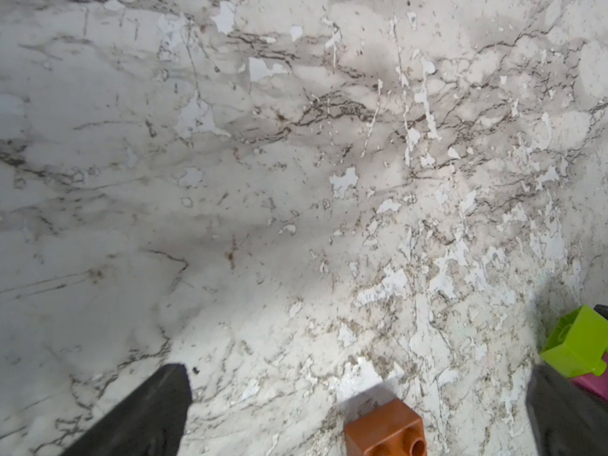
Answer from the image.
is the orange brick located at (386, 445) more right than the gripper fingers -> Yes.
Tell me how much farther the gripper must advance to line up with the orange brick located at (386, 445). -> Something like 26 millimetres.
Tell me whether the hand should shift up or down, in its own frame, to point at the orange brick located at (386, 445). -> Shift down.
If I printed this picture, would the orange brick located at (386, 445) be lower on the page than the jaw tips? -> Yes.
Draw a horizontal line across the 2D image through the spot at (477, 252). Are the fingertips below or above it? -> In the 2D image, the fingertips are below the spot at (477, 252).
